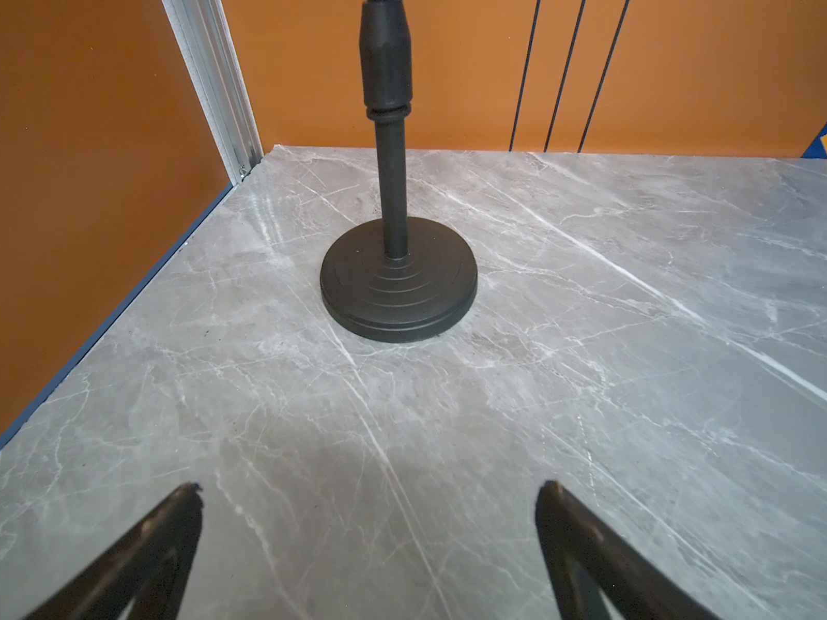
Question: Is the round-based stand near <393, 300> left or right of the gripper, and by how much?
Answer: Right: 1.5 cm

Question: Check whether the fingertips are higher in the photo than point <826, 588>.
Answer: Yep

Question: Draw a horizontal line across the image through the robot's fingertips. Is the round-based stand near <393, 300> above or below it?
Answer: Above

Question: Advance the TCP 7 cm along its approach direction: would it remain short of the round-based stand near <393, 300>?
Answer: Yep

